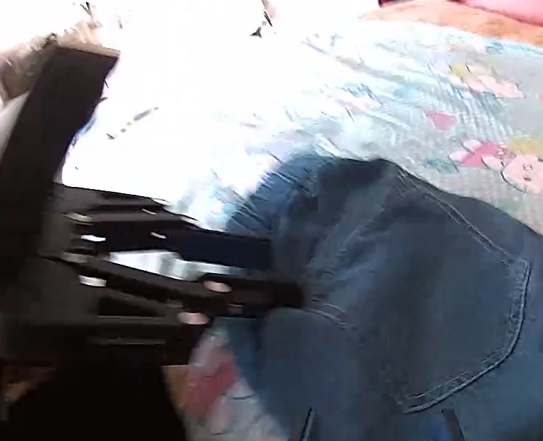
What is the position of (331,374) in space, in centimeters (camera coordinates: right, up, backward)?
(2.5, -6.5, -17.5)

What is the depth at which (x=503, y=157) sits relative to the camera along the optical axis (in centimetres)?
31.7

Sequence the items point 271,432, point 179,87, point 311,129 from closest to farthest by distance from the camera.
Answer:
1. point 271,432
2. point 311,129
3. point 179,87

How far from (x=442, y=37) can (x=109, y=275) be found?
649 mm

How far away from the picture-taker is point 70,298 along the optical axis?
0.140 metres

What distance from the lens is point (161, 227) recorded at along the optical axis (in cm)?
22.4

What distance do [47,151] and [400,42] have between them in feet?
2.058

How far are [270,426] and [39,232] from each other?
5.45 inches

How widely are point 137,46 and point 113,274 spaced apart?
1.461 meters

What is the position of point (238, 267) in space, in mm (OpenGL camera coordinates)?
(-19, -26, -247)

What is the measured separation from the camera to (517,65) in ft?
1.559

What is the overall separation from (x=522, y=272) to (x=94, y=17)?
1724 millimetres

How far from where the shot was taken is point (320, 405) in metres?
0.168

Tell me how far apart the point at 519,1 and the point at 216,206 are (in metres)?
0.724

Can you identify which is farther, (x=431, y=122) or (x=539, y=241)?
(x=431, y=122)

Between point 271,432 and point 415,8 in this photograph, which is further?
point 415,8

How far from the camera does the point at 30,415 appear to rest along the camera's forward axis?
0.202m

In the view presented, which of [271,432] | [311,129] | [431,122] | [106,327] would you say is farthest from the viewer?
[311,129]

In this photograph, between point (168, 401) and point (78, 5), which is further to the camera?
point (78, 5)

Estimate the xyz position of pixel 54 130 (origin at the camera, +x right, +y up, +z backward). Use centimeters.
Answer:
(-6.9, 3.1, -12.3)

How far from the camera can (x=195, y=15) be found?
144.2cm

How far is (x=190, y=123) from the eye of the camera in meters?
0.558

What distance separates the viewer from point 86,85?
0.121 meters
